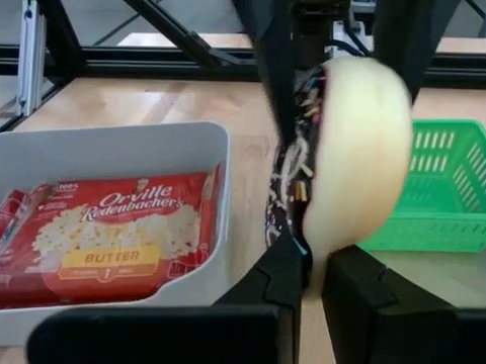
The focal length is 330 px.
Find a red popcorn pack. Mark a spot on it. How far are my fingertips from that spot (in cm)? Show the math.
Where the fingertips would meet: at (308, 239), depth ≈ 10.9 cm
Red popcorn pack: at (113, 237), depth ≈ 21.6 cm
Forward = object depth - fingertip depth = 21.6 - 10.9 = 10.7 cm
Right of the fingertips ≈ -11.8 cm
Down from the fingertips ≈ 1.7 cm
Straight-line distance = √(forward² + right² + down²) = √(10.7² + (-11.8)² + 1.7²) = 16.0 cm
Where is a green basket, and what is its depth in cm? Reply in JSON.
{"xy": [467, 201], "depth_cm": 27.8}
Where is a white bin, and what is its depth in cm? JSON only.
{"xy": [12, 161], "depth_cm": 26.0}
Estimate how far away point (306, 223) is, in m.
0.085
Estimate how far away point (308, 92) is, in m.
0.100
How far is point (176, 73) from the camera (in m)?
0.487
